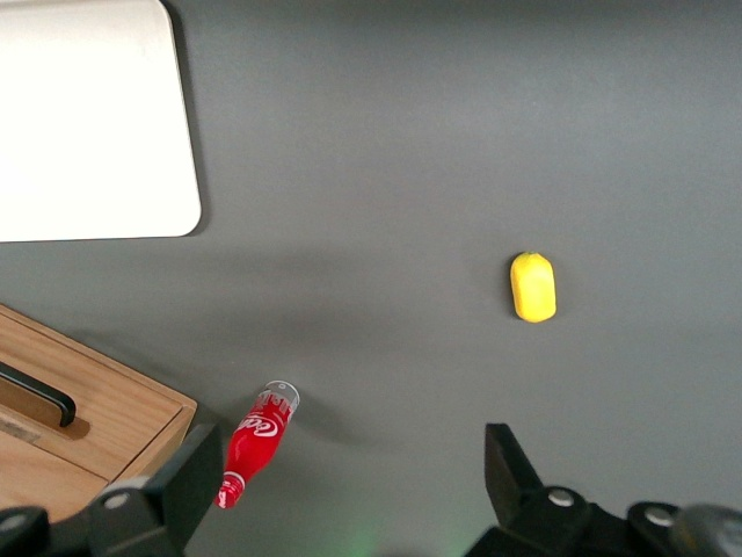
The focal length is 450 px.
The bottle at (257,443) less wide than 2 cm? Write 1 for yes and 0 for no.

0

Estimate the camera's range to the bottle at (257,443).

~49.1 cm

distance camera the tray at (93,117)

~52.2 cm

